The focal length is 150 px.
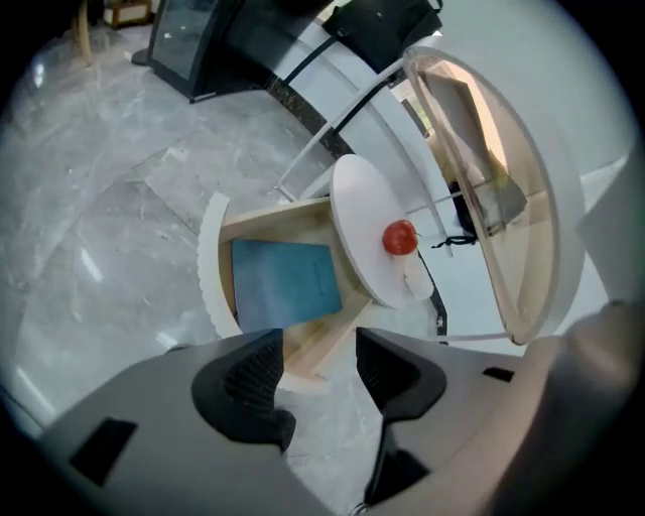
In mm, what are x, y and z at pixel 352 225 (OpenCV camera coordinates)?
(56, -57, 279)

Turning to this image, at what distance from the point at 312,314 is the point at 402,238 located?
9.86 inches

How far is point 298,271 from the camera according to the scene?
1.006 ft

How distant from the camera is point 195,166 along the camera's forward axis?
28.7cm

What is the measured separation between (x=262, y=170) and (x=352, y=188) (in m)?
0.293

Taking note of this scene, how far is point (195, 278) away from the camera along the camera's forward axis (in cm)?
25.2

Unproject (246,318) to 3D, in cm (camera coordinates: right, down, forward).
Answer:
(-12.2, 10.2, 22.2)

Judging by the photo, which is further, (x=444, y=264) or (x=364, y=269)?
(x=444, y=264)

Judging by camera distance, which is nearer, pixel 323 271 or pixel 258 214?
pixel 258 214

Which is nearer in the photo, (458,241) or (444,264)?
(458,241)

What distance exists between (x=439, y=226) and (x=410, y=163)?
0.396 m

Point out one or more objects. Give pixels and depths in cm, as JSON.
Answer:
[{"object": "wooden drawer", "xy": [272, 215], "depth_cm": 22.7}, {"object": "round white disc", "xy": [358, 217], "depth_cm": 30.0}, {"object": "flat blue book", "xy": [284, 281], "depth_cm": 28.3}, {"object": "smooth red apple", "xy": [400, 239], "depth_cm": 30.8}]

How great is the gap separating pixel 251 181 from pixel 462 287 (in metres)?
1.554

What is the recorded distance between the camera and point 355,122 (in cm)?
53.7

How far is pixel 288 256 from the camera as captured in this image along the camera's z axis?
0.985ft

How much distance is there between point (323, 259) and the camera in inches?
13.97

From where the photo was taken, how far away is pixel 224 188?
33.1 centimetres

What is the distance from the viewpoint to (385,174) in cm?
67.4
